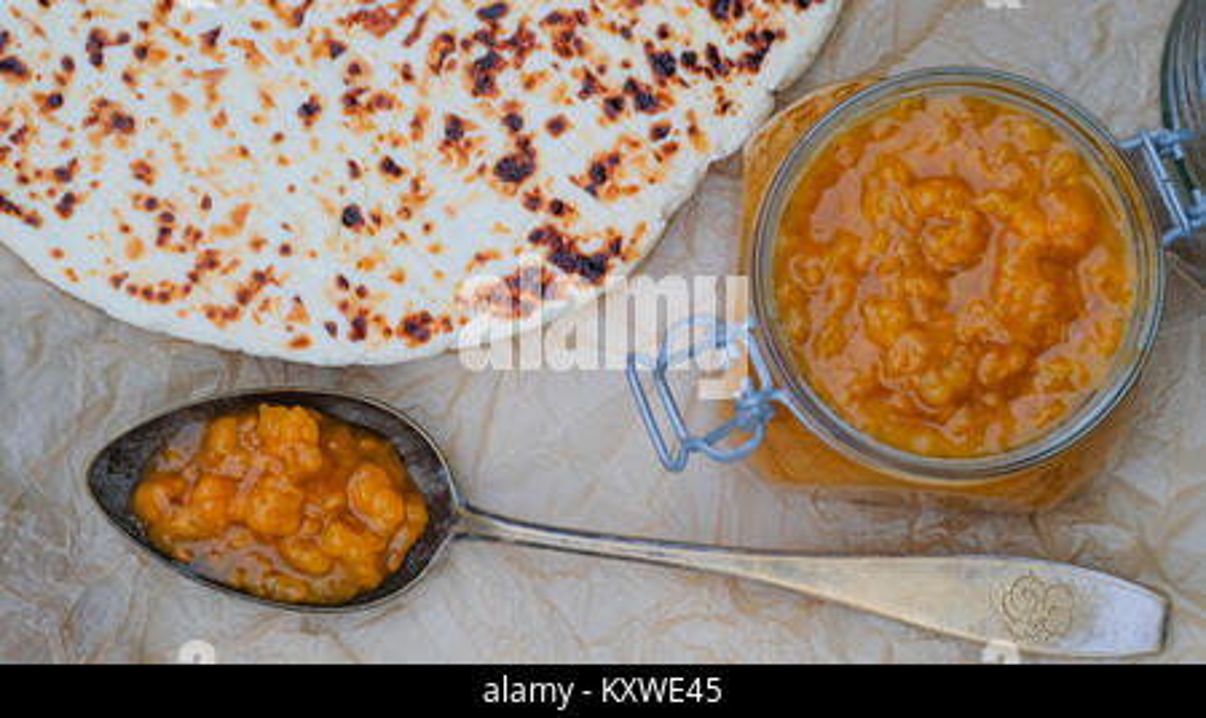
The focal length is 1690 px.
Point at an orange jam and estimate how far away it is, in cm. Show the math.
Pixel: (955, 277)
Opposite edges: (869, 116), (1038, 435)
Span in the image = √((1038 − 869)² + (435 − 116)²) = 361 px
Physical span ≈ 6.3 cm
Distance = focal length × physical span ÷ span in the image = 1690 × 6.3 ÷ 361 = 29.5 cm
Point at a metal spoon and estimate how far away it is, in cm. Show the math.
Pixel: (853, 582)
Opposite edges: (105, 454), (1167, 622)
Span in the image = √((1167 − 105)² + (622 − 454)²) = 1075 px
Physical span ≈ 21.5 cm
Distance = focal length × physical span ÷ span in the image = 1690 × 21.5 ÷ 1075 = 33.8 cm
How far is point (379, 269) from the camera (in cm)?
34.8
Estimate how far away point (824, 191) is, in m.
0.302
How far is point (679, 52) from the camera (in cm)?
34.7
